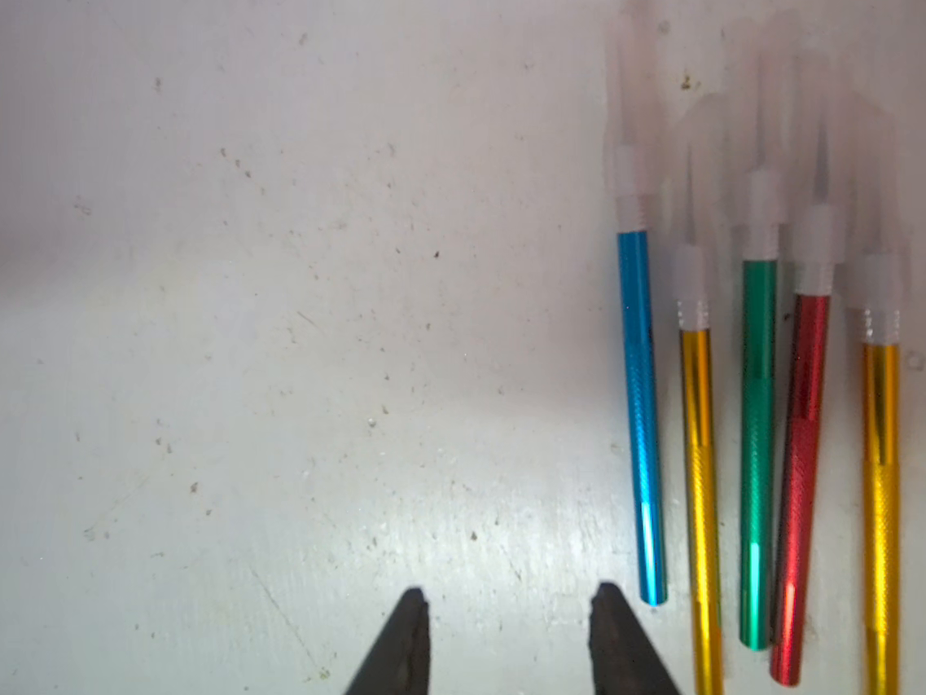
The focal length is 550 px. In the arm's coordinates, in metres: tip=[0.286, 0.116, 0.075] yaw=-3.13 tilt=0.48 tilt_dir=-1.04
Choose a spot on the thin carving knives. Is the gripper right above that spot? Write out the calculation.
Thin carving knives: pixel (758, 459)
Spot straight below the gripper: (575, 479)
Error right in the picture: about 0.047 m
Error up in the picture: about 0.011 m
Picture right, in the arm's axes = (cos(yaw), sin(yaw)) = (cos(-3.13), sin(-3.13)) = (-1.000, -0.012)
Picture up, in the arm's axes = (-sin(yaw), cos(yaw)) = (0.012, -1.000)
Move = error right * picture right + error up * picture up = 0.047 * (-1.000, -0.012) + 0.011 * (0.012, -1.000) = (-0.047, -0.012) m
Goal = tip + move = (0.286, 0.116) + (-0.047, -0.012) = (0.239, 0.104) m
Distance to move = sqrt((-0.047)^2 + (-0.012)^2) = 0.049 m
Lined up (within 0.02 m)? 0.049 >= 0.02, so no
